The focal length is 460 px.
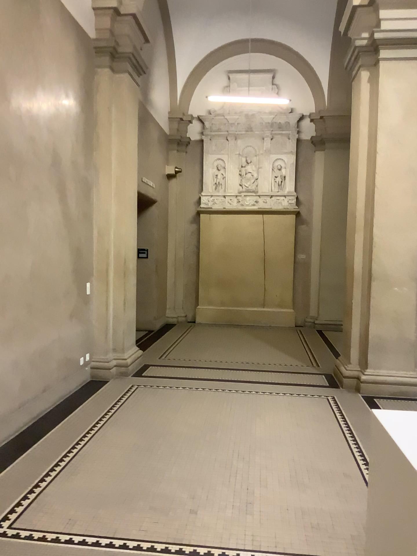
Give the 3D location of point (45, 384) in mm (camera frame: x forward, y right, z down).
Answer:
(4680, -1644, 1142)

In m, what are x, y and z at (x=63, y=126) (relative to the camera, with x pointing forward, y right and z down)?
(4.98, -1.56, -1.58)

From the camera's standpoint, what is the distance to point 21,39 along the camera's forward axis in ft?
13.2

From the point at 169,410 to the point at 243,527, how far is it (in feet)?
6.45

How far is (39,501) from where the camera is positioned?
2957 mm

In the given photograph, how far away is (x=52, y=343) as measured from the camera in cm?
481

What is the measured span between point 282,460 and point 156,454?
3.24 ft

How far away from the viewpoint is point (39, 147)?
14.5 feet

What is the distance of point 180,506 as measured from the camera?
294cm

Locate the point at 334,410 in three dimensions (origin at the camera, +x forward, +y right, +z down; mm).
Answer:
(4750, 1306, 1427)

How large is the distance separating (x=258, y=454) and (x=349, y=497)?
0.81 m

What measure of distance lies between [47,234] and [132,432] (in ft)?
6.88

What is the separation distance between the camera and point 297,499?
3.04 metres

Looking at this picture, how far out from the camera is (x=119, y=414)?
445cm

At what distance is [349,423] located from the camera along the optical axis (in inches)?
172

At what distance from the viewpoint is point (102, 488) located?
122 inches
